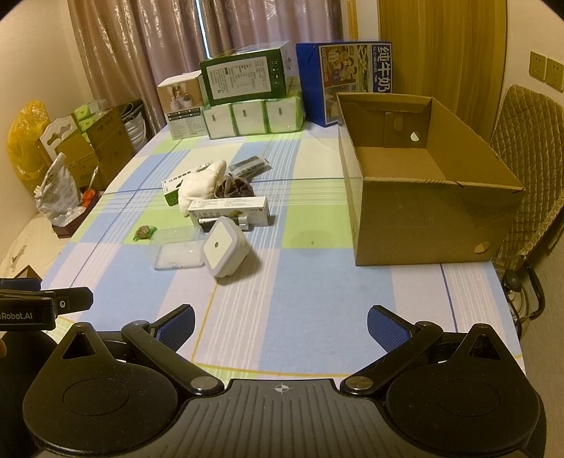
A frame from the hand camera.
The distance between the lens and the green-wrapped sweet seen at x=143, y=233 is 16.2 inches.
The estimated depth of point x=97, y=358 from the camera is 2.2 inches.
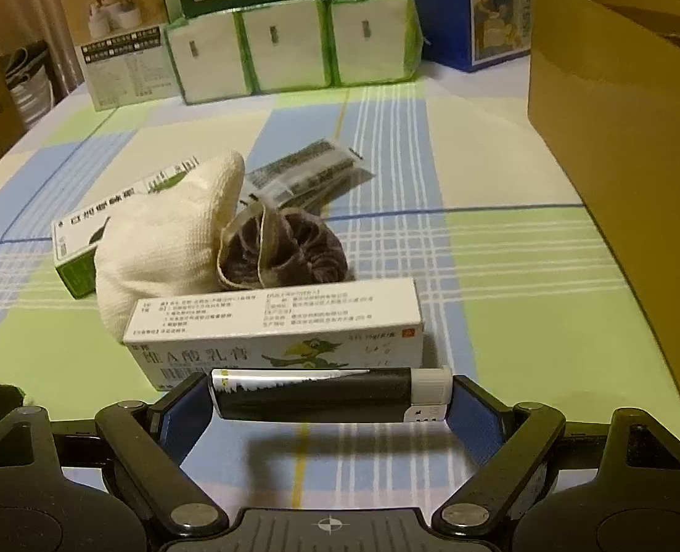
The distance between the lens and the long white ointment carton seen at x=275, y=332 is 7.0 inches.
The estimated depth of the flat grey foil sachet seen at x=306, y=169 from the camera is 11.5 inches.
